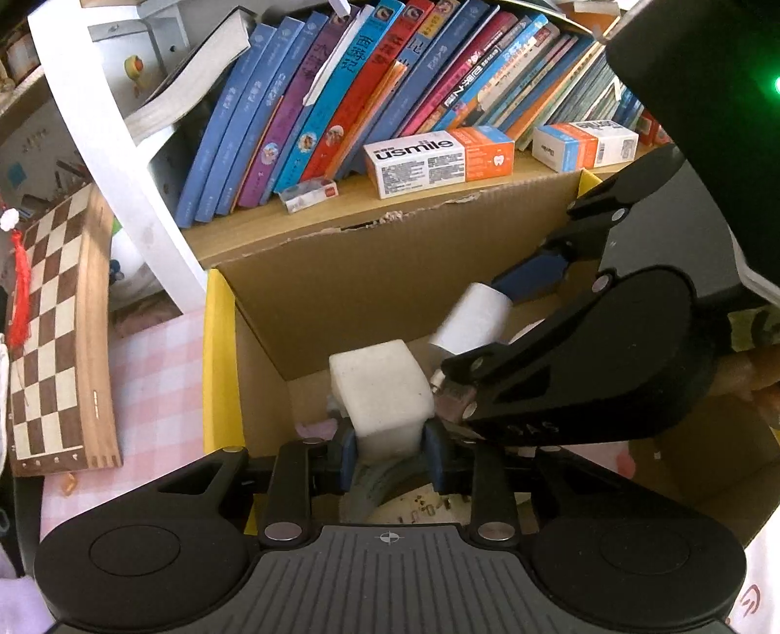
If this photo were placed immediately to the right of another photo, would the pink checked cloth @ 158,364 be closer to the join than to this photo's outer edge? Answer: Yes
Would the centre of the photo get closer to the pink checked cloth @ 158,364 if the pink checked cloth @ 158,364 were nudged slightly leftward? Answer: No
